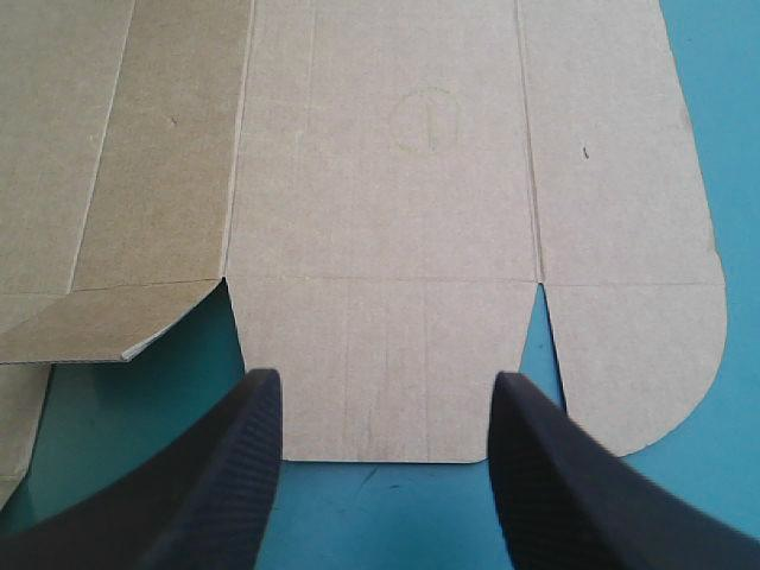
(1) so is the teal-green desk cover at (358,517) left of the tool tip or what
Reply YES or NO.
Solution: YES
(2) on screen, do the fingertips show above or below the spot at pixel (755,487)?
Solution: above
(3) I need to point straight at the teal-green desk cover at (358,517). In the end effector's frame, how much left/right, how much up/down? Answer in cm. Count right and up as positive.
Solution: [-1.2, -15.5]
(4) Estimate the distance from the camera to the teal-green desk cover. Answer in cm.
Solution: 29.8
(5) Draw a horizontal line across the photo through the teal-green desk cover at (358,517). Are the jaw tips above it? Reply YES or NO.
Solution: YES
